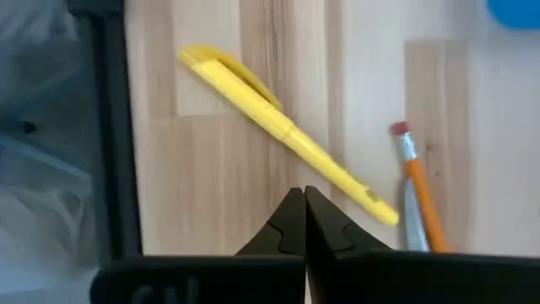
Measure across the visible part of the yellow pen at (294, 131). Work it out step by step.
Physical size: about 13.1 cm
Endpoints: (192, 46), (398, 218)
Size in pixels = sqrt((398 - 192)^2 + (218 - 46)^2) = 268 px
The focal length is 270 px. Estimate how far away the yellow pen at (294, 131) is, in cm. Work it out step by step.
Depth = focal length * physical size / size in pixels = 270 * 13.1 / 268 = 13.2 cm
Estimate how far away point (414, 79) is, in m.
0.142
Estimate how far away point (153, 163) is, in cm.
12.9
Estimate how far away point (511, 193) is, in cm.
15.3
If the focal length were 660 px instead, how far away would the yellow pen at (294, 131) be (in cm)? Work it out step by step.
Depth = focal length * physical size / size in pixels = 660 * 13.1 / 268 = 32.3 cm
